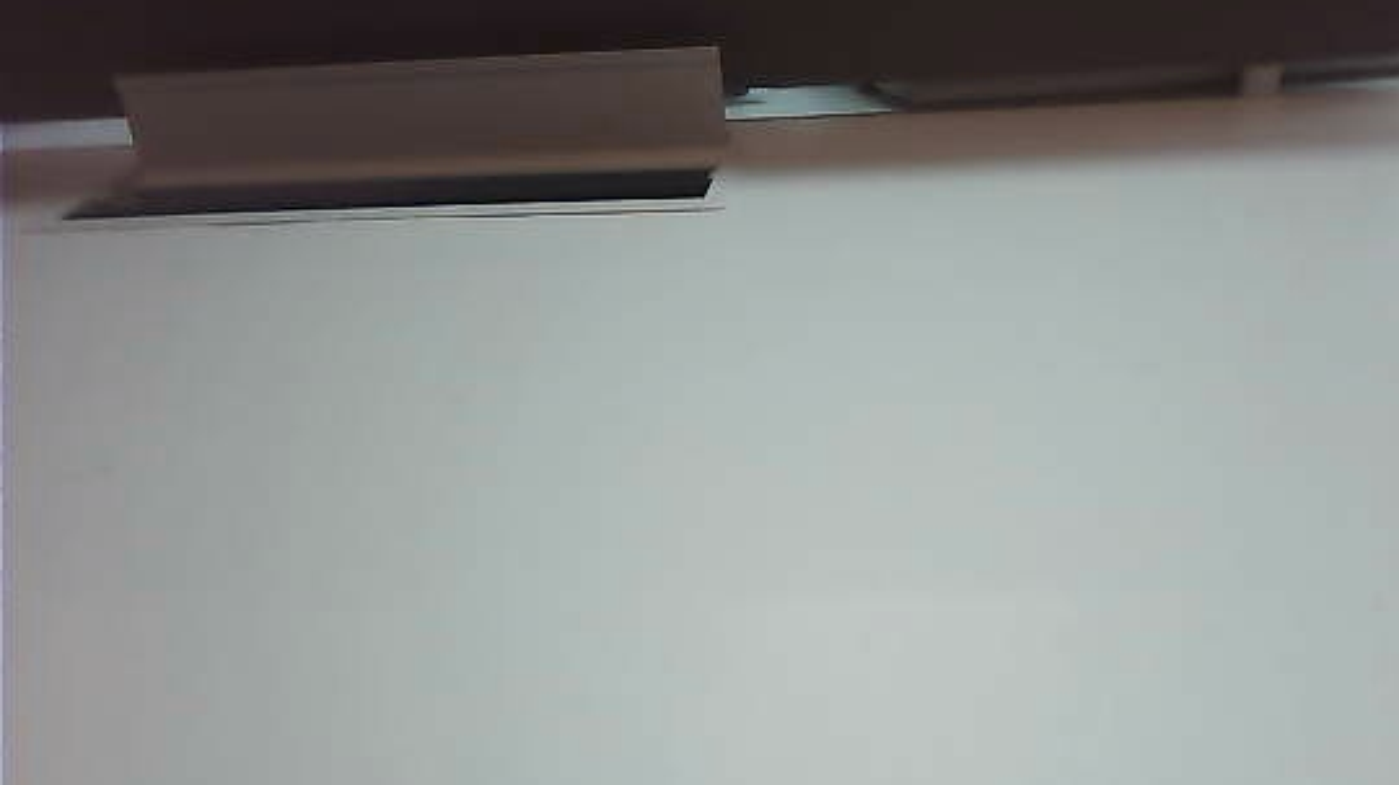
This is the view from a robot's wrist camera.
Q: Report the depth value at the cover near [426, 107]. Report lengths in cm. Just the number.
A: 70.6
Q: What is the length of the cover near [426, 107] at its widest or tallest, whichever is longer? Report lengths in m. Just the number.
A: 0.374
